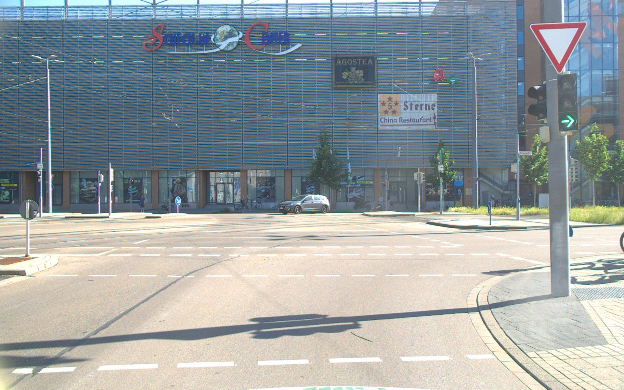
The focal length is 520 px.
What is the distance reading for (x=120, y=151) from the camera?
206ft

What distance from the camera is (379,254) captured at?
518 inches

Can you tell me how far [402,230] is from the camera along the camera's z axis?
21.2 metres

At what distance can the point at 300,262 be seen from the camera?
11.9 metres

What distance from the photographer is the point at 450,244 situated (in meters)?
15.7

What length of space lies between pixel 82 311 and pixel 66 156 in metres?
62.8

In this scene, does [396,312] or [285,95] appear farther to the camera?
[285,95]

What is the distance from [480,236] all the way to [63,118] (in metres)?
58.3

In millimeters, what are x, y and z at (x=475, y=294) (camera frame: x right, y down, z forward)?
(2557, 1574, 8446)

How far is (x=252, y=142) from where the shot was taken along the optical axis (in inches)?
2466

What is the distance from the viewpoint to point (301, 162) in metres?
62.4

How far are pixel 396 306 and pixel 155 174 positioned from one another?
196 ft

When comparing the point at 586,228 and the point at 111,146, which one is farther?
the point at 111,146

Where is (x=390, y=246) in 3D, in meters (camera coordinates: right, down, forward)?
(2.10, 1.50, 15.10)

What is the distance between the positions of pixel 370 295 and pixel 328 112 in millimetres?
55637

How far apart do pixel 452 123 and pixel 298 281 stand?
56207 millimetres

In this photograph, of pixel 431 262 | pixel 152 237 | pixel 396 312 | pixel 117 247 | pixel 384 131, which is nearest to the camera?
pixel 396 312

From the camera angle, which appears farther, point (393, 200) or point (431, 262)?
point (393, 200)

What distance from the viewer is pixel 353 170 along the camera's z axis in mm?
63033

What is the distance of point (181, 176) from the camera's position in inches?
2496

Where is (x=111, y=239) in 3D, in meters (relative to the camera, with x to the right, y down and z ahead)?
(-6.71, 1.48, 17.13)

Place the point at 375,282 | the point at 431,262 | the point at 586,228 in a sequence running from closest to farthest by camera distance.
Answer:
the point at 375,282 < the point at 431,262 < the point at 586,228

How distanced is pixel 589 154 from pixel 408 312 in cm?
4377
